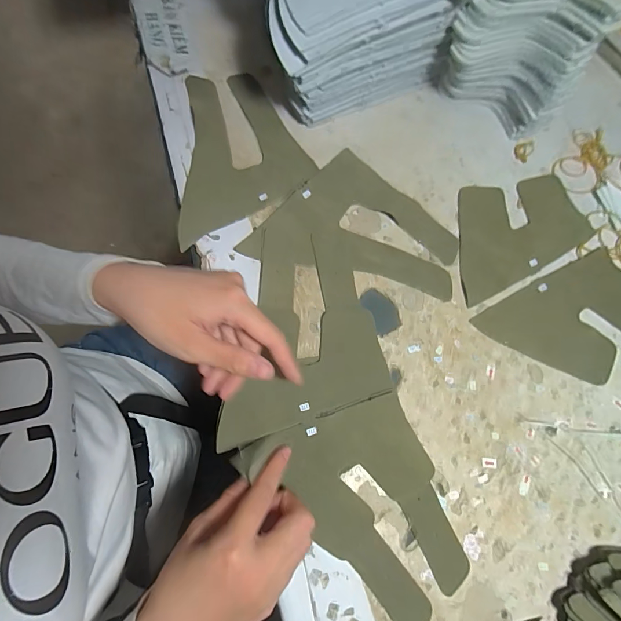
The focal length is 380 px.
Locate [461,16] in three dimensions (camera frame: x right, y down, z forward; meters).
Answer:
(0.122, -0.240, 0.336)

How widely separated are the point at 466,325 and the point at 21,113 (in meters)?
1.849

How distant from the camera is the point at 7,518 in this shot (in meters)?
0.161

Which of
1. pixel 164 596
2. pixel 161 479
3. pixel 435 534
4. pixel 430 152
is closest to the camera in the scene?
pixel 164 596

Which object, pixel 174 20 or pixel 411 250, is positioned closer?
pixel 411 250

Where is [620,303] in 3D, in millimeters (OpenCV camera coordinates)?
(276, -4, 361)

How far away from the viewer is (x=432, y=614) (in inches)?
10.51

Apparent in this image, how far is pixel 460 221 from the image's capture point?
0.373 metres

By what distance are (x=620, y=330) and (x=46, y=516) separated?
454mm

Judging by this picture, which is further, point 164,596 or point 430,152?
point 430,152

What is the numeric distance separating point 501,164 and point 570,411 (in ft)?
0.789

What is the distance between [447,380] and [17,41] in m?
2.107

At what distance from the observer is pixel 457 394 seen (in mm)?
322

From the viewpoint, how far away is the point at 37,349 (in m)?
0.206

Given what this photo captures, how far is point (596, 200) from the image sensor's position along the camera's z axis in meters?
0.392

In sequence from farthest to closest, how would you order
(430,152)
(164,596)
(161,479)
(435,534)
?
(430,152), (161,479), (435,534), (164,596)

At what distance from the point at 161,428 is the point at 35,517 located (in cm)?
19.2

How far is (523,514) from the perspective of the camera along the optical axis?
0.297 metres

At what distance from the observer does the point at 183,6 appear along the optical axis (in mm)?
424

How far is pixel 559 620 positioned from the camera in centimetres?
27.3

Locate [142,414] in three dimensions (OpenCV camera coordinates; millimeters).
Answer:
(-165, 102, 350)

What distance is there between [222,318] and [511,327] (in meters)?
0.256

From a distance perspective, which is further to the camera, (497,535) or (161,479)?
(161,479)
